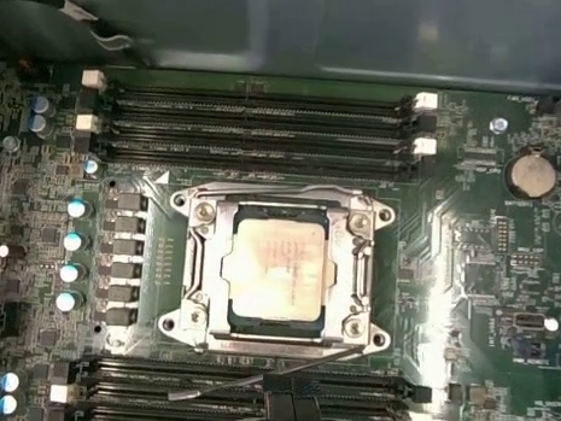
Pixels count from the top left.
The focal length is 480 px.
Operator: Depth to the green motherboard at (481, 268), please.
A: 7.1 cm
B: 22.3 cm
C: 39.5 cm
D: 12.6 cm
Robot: B
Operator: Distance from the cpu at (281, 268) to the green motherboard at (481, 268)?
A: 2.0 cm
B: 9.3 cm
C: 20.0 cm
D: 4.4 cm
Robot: B
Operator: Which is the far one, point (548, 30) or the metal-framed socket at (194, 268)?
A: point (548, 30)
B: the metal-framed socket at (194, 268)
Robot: B
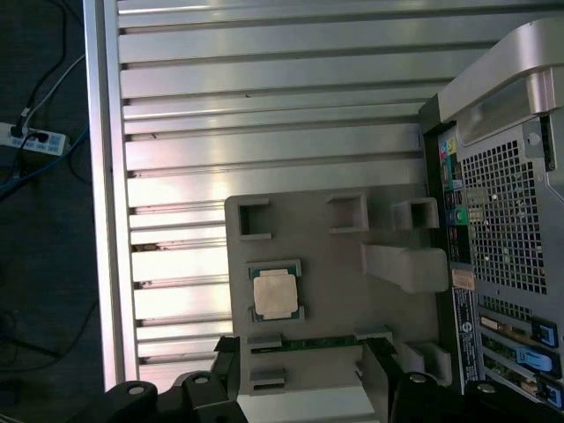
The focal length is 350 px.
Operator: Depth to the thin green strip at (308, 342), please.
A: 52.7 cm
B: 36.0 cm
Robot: B
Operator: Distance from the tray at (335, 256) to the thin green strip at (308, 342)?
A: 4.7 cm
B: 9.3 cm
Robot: B
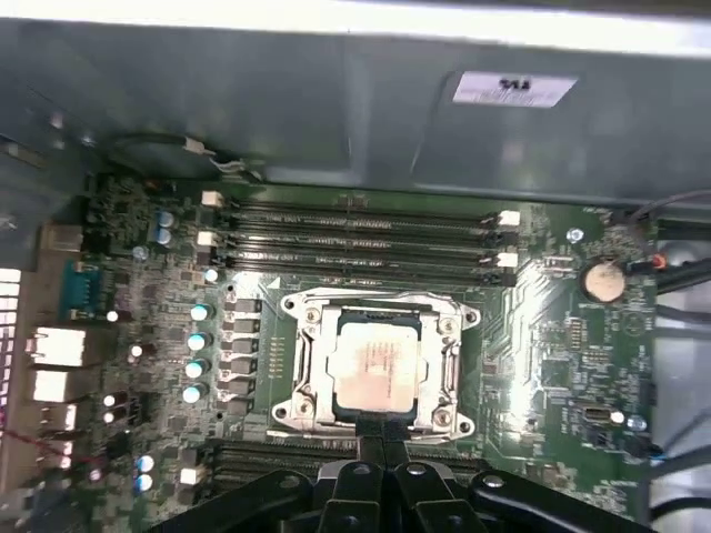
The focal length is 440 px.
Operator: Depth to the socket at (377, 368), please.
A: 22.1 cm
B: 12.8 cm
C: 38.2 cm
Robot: A
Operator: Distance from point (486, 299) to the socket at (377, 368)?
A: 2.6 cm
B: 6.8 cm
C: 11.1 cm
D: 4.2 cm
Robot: B
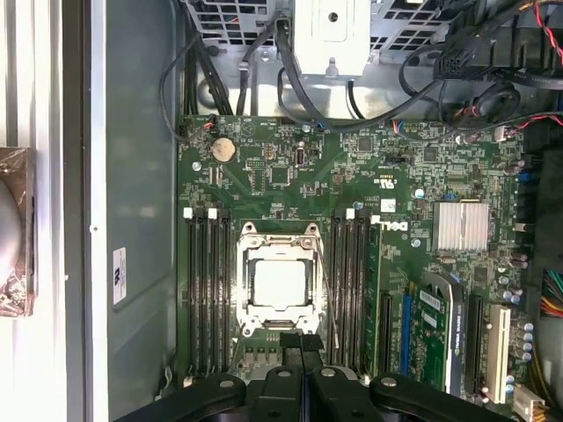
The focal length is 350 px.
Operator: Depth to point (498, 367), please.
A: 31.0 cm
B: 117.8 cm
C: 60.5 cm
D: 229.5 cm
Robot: A
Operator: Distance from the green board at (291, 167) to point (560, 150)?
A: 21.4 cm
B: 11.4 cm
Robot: A
